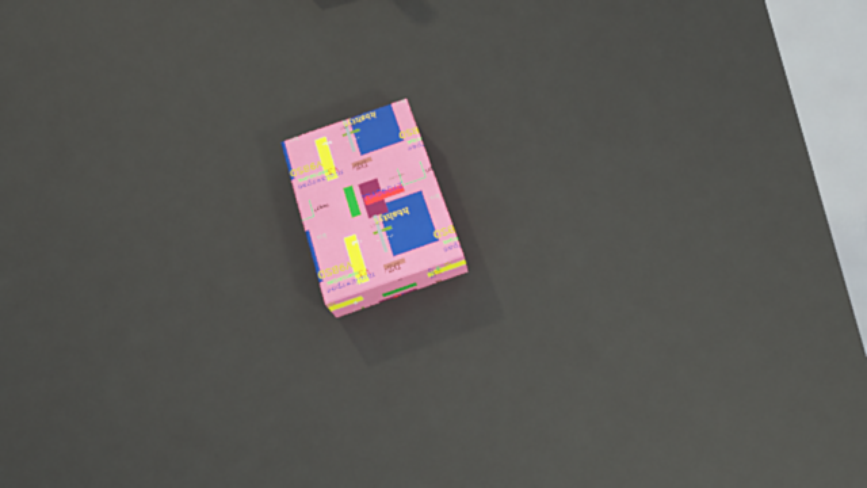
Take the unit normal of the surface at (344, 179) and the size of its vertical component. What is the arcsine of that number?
90°

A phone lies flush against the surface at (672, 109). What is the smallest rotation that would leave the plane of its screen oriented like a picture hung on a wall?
90°

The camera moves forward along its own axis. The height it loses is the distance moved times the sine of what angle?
66°

